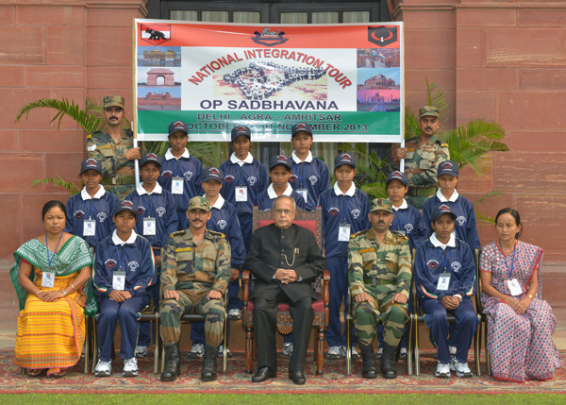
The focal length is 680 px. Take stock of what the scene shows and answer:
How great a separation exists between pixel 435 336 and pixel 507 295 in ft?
2.53

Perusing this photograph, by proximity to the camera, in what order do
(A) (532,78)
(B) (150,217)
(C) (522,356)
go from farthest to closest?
(A) (532,78), (B) (150,217), (C) (522,356)

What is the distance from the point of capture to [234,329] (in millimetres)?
6945

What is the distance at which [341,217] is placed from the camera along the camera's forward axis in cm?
682

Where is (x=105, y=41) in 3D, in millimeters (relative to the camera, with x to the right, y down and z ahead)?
(-2264, -2053, 8672)

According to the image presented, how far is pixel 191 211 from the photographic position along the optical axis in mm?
6289

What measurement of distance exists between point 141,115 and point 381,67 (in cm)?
283

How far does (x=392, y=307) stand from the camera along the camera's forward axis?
5949 millimetres

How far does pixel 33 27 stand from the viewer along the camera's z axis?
8.51m

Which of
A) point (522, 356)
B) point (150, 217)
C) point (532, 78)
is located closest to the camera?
point (522, 356)

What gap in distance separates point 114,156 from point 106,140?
0.72ft

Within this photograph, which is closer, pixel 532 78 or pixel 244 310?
pixel 244 310

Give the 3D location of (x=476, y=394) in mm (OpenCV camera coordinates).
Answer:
(1513, 1494, 5316)

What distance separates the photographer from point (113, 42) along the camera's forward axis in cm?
867

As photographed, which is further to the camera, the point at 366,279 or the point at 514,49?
the point at 514,49

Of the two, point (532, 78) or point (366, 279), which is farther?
point (532, 78)

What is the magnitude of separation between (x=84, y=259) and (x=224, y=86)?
9.15 ft

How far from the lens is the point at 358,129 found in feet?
25.9

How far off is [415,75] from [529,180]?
6.41ft

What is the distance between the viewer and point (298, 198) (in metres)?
7.00

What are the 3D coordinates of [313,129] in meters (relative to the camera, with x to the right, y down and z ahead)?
(0.36, -0.85, 7.93)

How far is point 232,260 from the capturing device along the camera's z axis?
6754 millimetres

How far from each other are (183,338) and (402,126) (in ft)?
11.2
